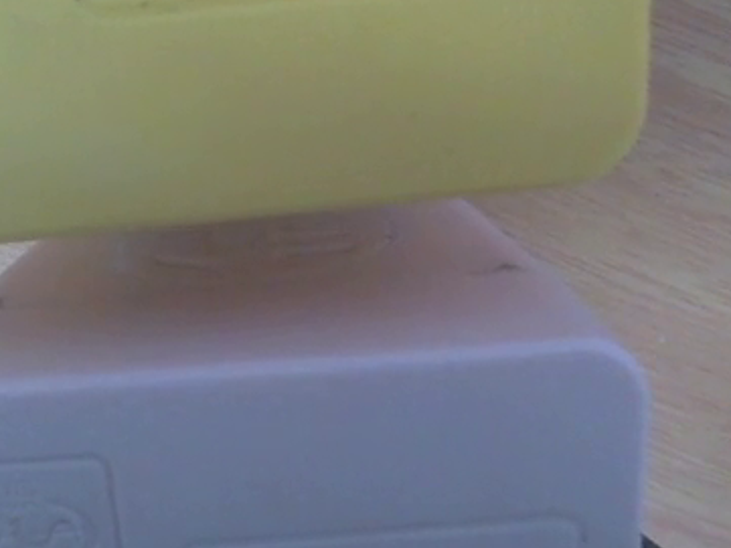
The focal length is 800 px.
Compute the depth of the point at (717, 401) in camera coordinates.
About 16.6 cm
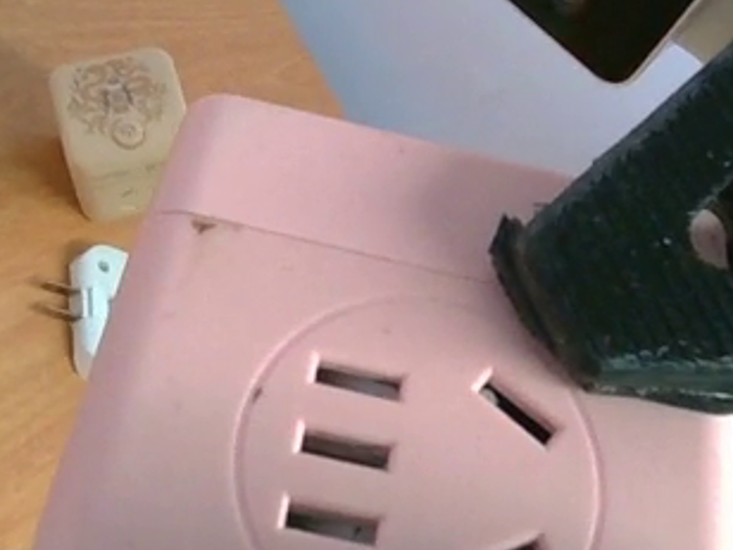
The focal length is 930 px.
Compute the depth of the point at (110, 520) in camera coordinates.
About 7.6 cm
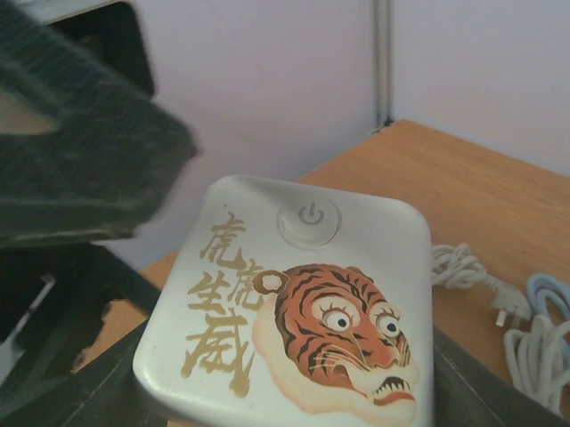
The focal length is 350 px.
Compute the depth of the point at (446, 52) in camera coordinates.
About 56.2 cm
